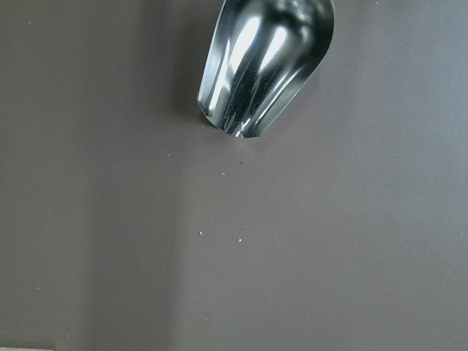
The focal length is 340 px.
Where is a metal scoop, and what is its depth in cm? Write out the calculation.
Location: (262, 66)
Endpoints: (209, 46), (310, 76)
Apparent span = √((310 − 209)² + (76 − 46)²) = 105 px
True span ≈ 9.2 cm
Depth = focal length × true span / apparent span = 340 × 9.2 / 105 = 29.8 cm
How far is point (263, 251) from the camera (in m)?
0.335
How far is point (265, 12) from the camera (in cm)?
29.5
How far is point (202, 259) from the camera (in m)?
0.335
